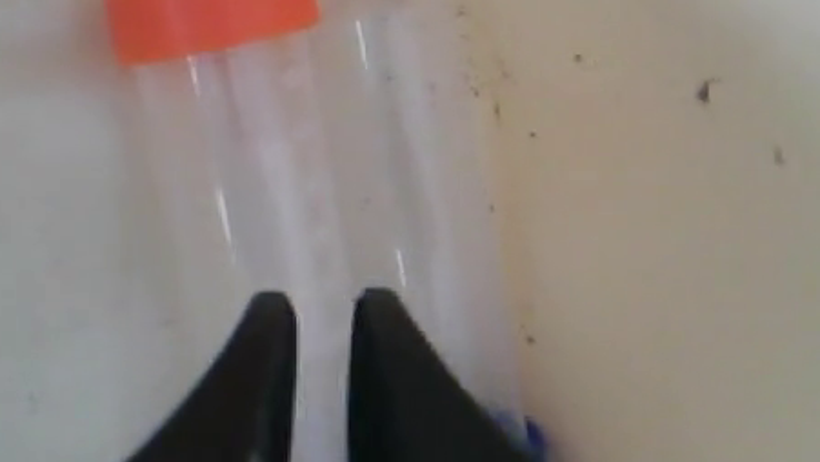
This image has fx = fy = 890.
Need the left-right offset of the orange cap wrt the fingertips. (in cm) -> left by 1.7
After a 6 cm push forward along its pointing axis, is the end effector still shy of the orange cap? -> nope
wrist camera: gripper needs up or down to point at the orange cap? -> up
